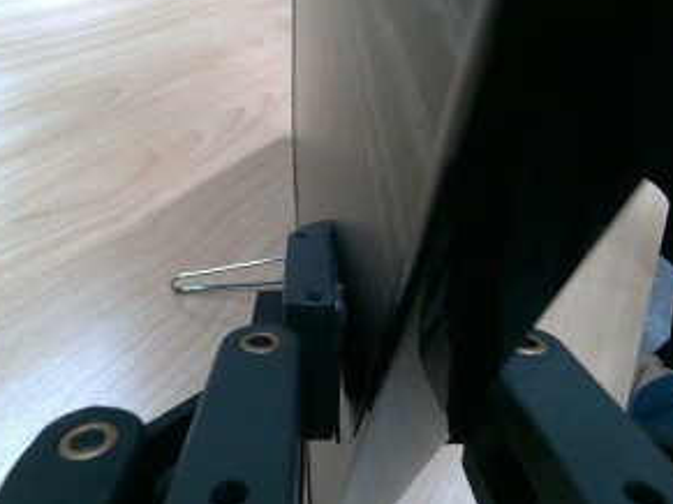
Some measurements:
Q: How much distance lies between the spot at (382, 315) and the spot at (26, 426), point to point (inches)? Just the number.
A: 8.4
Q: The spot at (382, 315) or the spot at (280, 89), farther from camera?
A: spot at (280, 89)
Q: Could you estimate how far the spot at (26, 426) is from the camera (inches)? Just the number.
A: 8.2
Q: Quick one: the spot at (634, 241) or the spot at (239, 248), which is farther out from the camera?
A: spot at (634, 241)
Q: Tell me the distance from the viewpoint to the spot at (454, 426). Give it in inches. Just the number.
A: 3.0
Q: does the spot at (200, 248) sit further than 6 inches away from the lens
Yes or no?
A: Yes.
